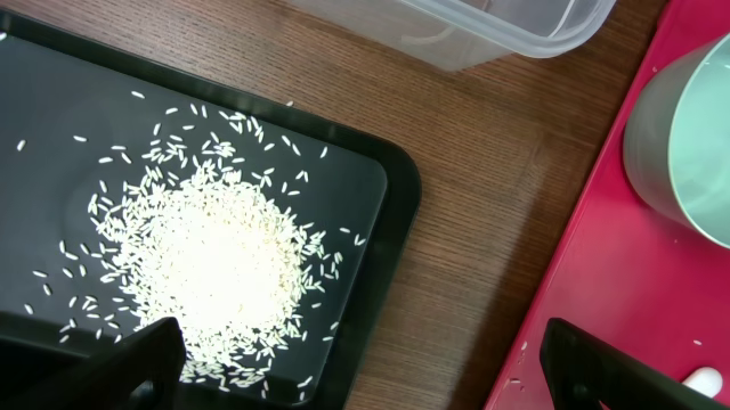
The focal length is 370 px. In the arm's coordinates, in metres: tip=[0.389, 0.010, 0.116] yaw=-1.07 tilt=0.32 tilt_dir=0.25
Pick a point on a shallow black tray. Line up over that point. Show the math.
Shallow black tray: pixel (399, 195)
Spot straight below the gripper: (346, 232)
Gap right in the picture ≈ 0.031 m
Gap up in the picture ≈ 0.023 m
Picture right, in the arm's axes = (cos(yaw), sin(yaw)) = (cos(-1.07), sin(-1.07)) = (0.480, -0.877)
Picture up, in the arm's axes = (-sin(yaw), cos(yaw)) = (0.877, 0.480)
Move = gap right × picture right + gap up × picture up = 0.031 × (0.480, -0.877) + 0.023 × (0.877, 0.480) = (0.035, -0.016) m
Target = tip + move = (0.389, 0.010) + (0.035, -0.016) = (0.424, -0.006) m
Distance to move = √(0.035² + (-0.016)²) = 0.038 m
Lined up before moving (within 0.02 m)? 0.038 ≥ 0.02, so no
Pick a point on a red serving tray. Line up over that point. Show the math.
Red serving tray: pixel (634, 285)
Spot straight below the gripper: (346, 232)
Gap right in the picture ≈ 0.191 m
Gap up in the picture ≈ -0.038 m
Picture right, in the arm's axes = (cos(yaw), sin(yaw)) = (cos(-1.07), sin(-1.07)) = (0.480, -0.877)
Picture up, in the arm's axes = (-sin(yaw), cos(yaw)) = (0.877, 0.480)
Move = gap right × picture right + gap up × picture up = 0.191 × (0.480, -0.877) + (-0.038) × (0.877, 0.480) = (0.058, -0.186) m
Target = tip + move = (0.389, 0.010) + (0.058, -0.186) = (0.447, -0.176) m
Distance to move = √(0.058² + (-0.186)²) = 0.195 m
Lined up before moving (within 0.02 m)? 0.195 ≥ 0.02, so no
